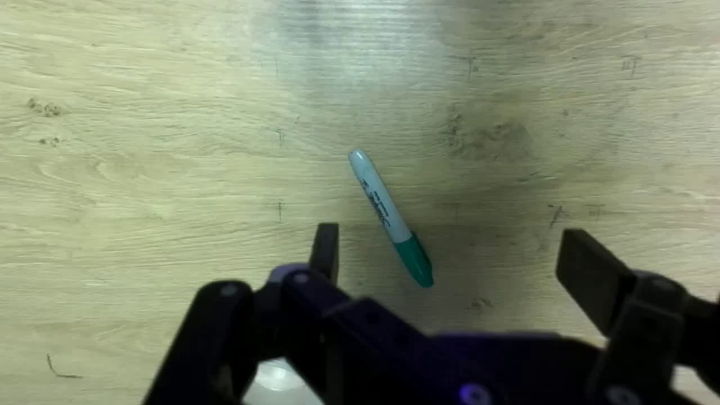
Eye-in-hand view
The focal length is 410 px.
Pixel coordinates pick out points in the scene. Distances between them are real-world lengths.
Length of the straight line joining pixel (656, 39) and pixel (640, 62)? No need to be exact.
Approximately 2 centimetres.
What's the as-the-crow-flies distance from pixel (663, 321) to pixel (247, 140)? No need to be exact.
Looks like 31 centimetres.
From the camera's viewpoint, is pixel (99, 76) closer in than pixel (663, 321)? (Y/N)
N.
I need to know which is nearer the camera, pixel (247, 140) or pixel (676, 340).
Pretty sure it's pixel (676, 340).
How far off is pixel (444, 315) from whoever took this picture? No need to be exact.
40 centimetres or so.
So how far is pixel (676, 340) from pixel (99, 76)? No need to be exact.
Just about 39 centimetres.
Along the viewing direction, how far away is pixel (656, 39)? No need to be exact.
The camera is 31 centimetres from pixel (656, 39).
